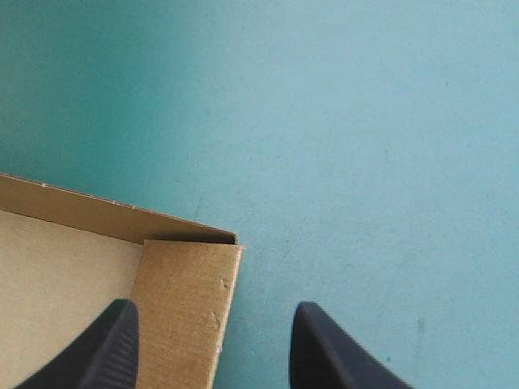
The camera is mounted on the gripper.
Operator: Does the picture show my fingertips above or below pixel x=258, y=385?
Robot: above
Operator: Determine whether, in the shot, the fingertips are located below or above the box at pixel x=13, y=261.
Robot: below
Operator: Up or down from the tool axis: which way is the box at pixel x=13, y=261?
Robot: down
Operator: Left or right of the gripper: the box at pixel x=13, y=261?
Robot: left
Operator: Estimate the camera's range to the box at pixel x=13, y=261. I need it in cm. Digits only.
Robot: 38.6
